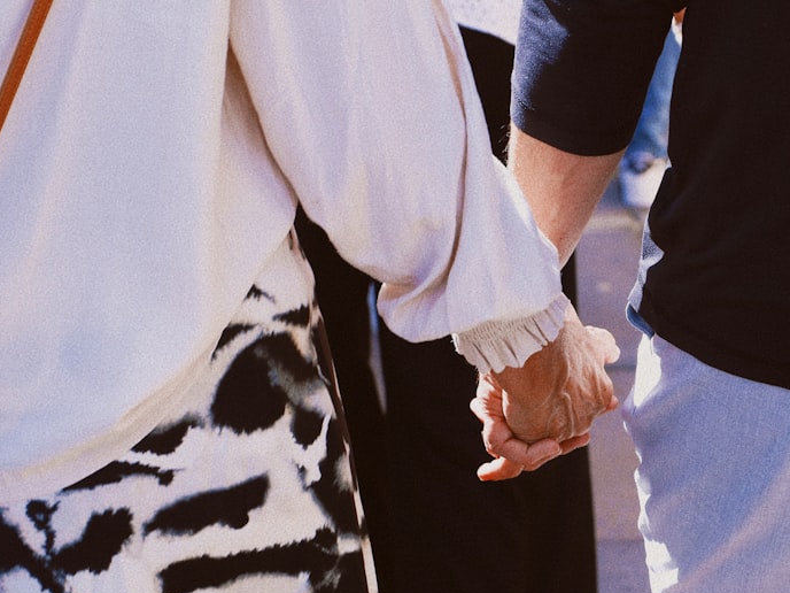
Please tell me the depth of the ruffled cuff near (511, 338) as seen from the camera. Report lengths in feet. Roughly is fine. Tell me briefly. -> Around 5ft.
